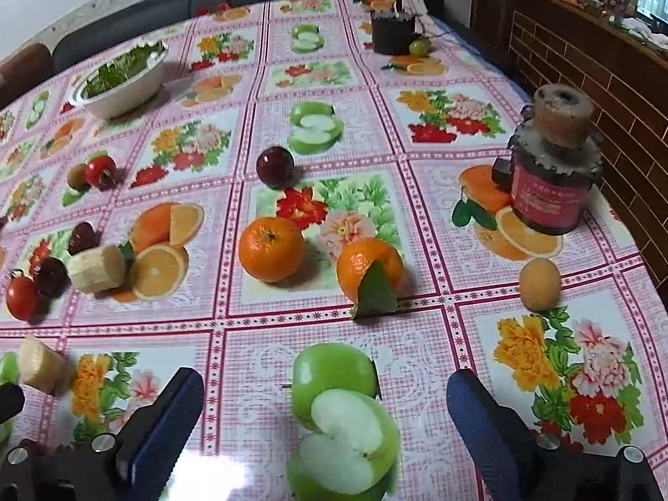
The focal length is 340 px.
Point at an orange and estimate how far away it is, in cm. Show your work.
Position in the image: (271, 243)
Edges: (247, 225), (294, 272)
Size in pixels = sqrt((294 - 247)^2 + (272 - 225)^2) = 66 px
True size ≈ 3.5 cm
Distance from the camera = focal length * true size / size in pixels = 340 * 3.5 / 66 = 18.0 cm
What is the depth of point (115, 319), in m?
0.186
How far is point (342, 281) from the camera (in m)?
0.163
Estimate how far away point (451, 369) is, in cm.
15.0
